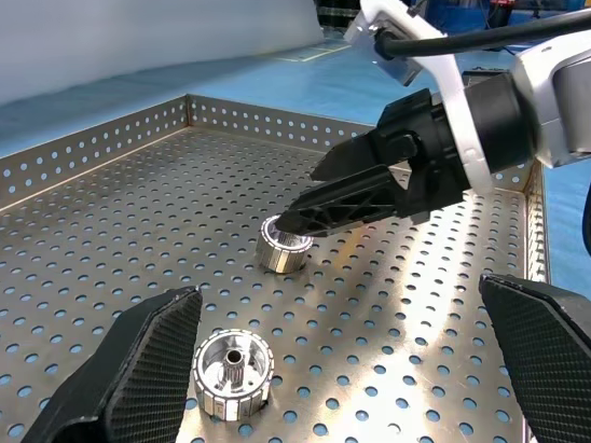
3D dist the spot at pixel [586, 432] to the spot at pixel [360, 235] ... 257 mm
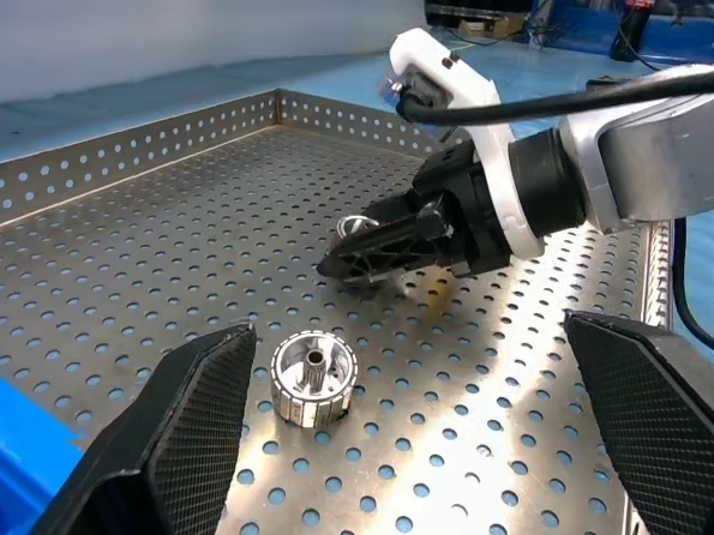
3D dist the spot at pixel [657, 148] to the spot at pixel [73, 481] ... 201 mm
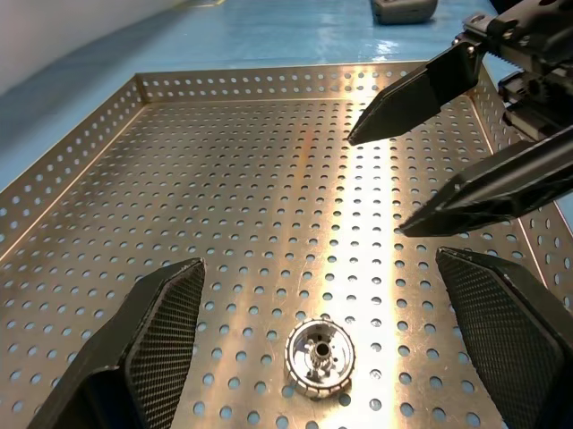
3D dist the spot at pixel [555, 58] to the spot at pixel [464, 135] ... 200 mm
